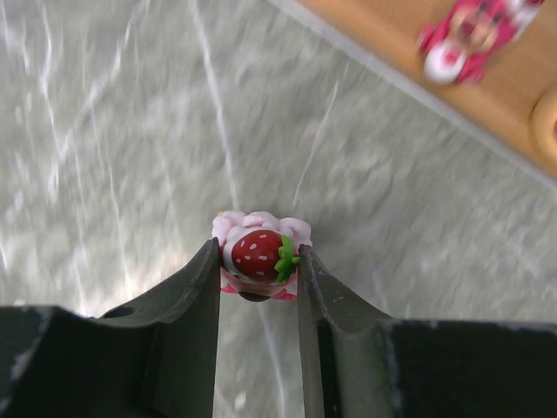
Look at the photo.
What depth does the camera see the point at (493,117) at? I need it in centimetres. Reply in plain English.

The point at (493,117) is at a depth of 22.6 centimetres.

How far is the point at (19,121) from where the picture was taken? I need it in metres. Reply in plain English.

The estimated depth of the point at (19,121) from the camera is 0.215 metres.

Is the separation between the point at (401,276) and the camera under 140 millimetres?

no

